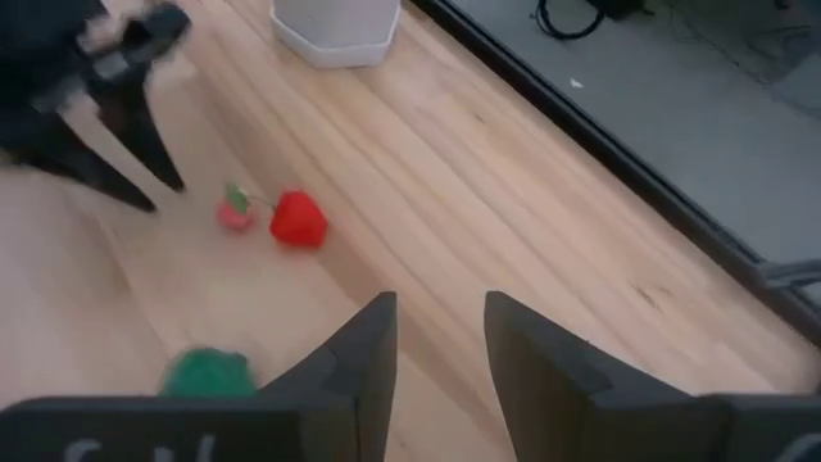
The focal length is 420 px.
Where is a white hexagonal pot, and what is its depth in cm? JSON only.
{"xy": [338, 31], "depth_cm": 37.3}
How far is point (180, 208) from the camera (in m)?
0.312
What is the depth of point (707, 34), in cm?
211.5
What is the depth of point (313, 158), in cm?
35.3
